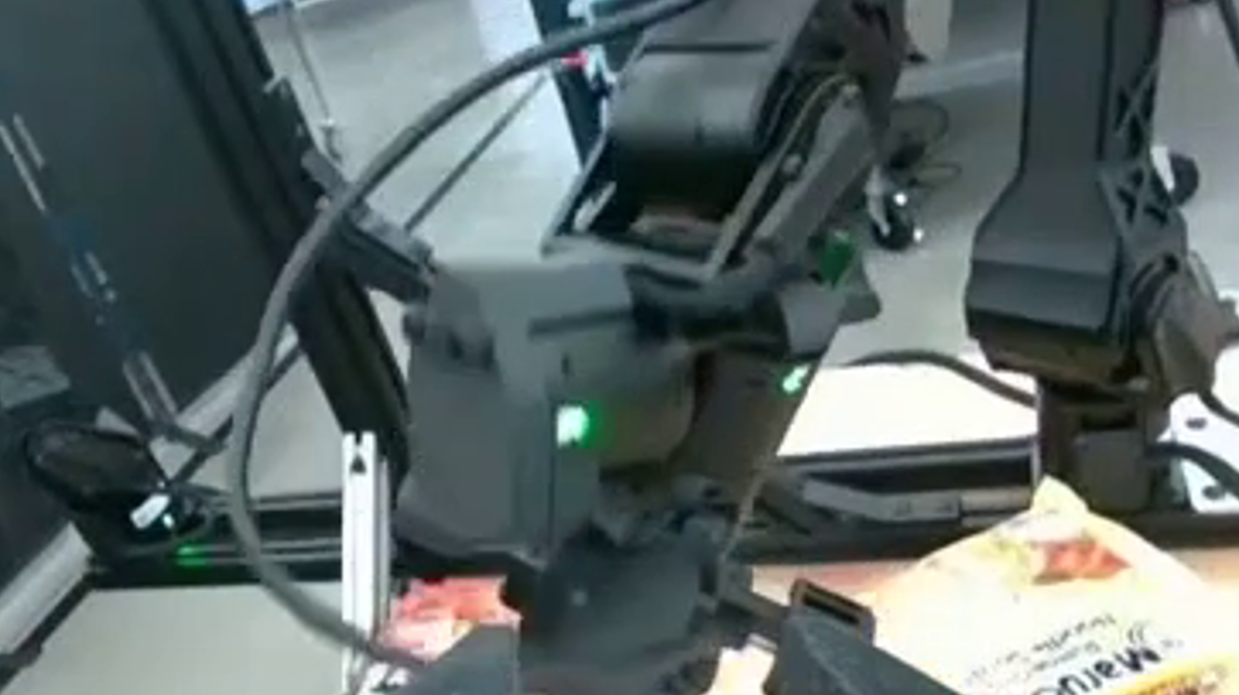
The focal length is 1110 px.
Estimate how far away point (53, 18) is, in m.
2.63
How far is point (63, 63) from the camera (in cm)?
265.5
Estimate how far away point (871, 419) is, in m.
0.64
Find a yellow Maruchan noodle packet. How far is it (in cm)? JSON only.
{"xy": [1049, 617], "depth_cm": 45.2}
